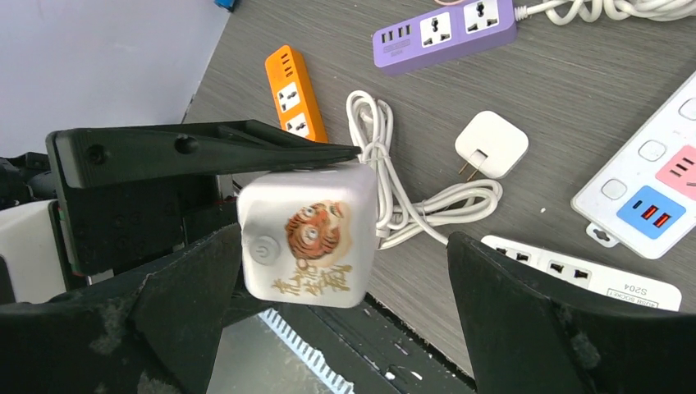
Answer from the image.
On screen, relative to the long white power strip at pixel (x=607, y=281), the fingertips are higher.
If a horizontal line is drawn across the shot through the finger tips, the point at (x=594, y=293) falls below it.
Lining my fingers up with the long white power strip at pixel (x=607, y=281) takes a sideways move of 0.23 metres right.
